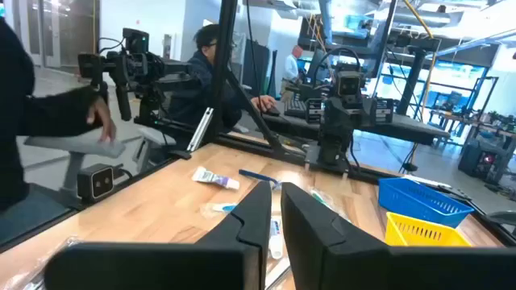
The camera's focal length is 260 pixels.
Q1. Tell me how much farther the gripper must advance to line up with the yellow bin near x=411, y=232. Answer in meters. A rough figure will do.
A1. About 0.27m along the axis.

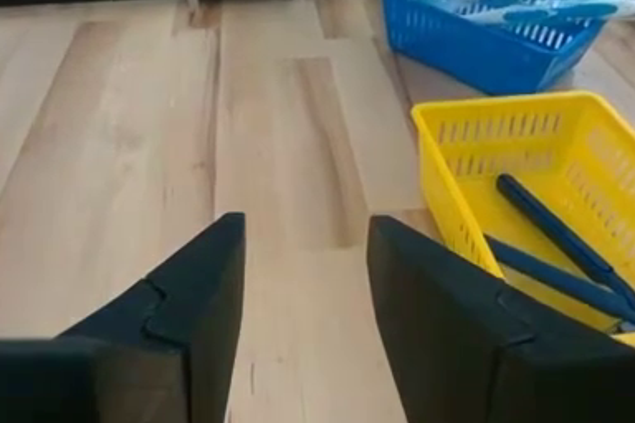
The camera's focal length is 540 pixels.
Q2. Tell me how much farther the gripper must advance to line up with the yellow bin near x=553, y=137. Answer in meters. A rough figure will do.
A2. About 0.21m along the axis.

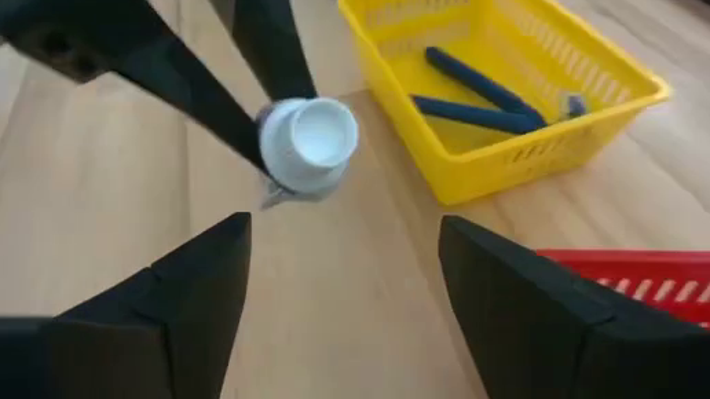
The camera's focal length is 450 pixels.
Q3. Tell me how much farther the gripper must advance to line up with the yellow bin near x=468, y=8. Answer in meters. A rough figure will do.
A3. About 0.23m along the axis.

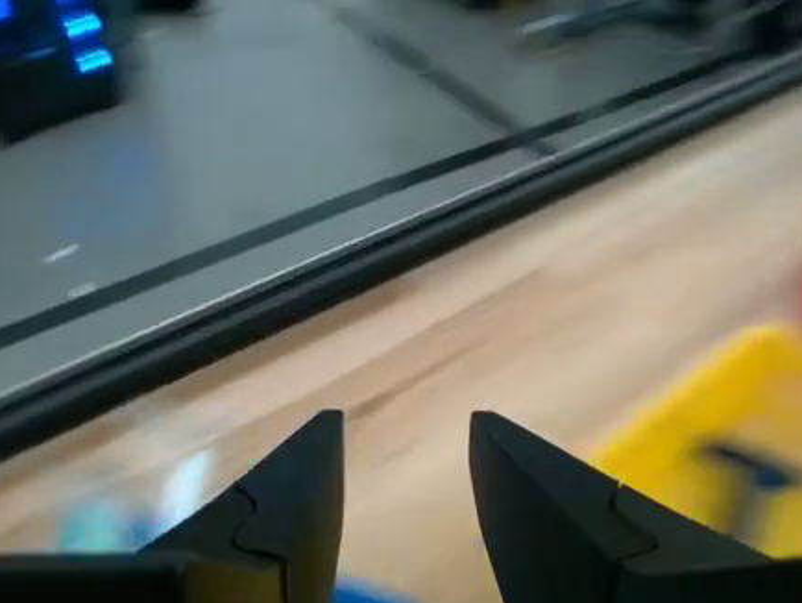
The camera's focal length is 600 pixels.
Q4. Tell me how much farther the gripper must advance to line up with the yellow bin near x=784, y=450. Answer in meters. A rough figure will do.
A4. About 0.12m along the axis.

